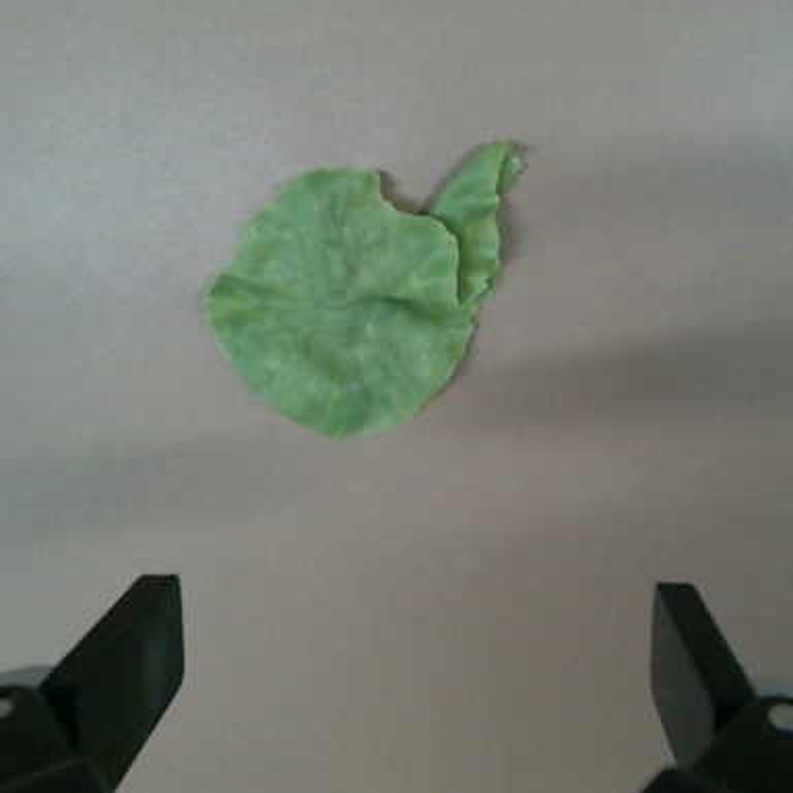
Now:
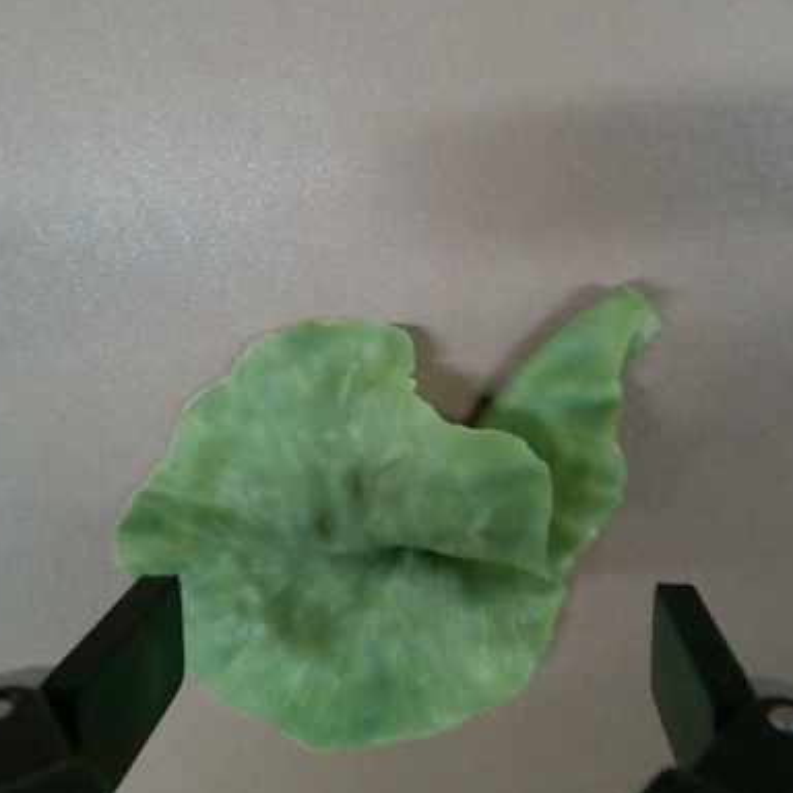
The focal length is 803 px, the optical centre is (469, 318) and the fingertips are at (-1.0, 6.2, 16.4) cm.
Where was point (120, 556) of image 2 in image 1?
[207, 314]
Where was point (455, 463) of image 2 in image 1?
[405, 237]
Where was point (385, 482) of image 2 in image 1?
[365, 256]
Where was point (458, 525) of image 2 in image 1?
[407, 274]
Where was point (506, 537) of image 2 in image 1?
[434, 283]
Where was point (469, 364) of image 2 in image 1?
[414, 192]
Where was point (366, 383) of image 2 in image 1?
[352, 203]
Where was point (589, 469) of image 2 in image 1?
[479, 242]
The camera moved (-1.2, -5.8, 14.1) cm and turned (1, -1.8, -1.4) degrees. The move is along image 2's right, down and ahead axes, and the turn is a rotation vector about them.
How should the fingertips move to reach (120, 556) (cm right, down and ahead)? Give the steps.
In image 1: (207, 314)
Lens distortion: small
Without the rotation = (207, 314) rotated by (-1, 1.8, 1.4) degrees = (235, 322)
Parallax in y = 322 - 556 = -234 px
Pixels from centre = 322 - 318 = 4 px
Depth = (focal length * move down - pixels from centre * move ahead) / parallax = (803 * (-5.8) - 4 * 14.1) / (-234) = (-4657.4 - 56.4) / (-234) = -4713.8 / (-234) = 20.1 cm
Right of the camera = (x - centre x) * depth / focal length = (120 - 469) * 20.1 / 803 = -8.7 cm
Down from the camera = (y - centre y) * depth / focal length = (556 - 318) * 20.1 / 803 = 6.0 cm
Offset = (right, down, depth) - fingertips = (-8.7, 6.0, 20.1) - (-1.0, 6.2, 16.4) = (-7.7, -0.2, 3.7) cm
If I closed now, would that point be between the fingertips? no
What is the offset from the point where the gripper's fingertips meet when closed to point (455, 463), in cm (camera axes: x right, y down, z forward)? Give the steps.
In image 1: (405, 237)
Lens distortion: small
Without the rotation = (405, 237) rotated by (-1, 1.8, 1.4) degrees = (432, 250)
Parallax in y = 250 - 463 = -213 px
Pixels from centre = 250 - 318 = -68 px
Depth = (focal length * move down - pixels from centre * move ahead) / parallax = (803 * (-5.8) - (-68) * 14.1) / (-213) = (-4657.4 - (-958.8)) / (-213) = -3698.6 / (-213) = 17.4 cm
Right of the camera = (x - centre x) * depth / focal length = (455 - 469) * 17.4 / 803 = -0.3 cm
Down from the camera = (y - centre y) * depth / focal length = (463 - 318) * 17.4 / 803 = 3.1 cm
Offset = (right, down, depth) - fingertips = (-0.3, 3.1, 17.4) - (-1.0, 6.2, 16.4) = (0.7, -3.1, 1.0) cm
If I closed now, would that point be between the fingertips? no
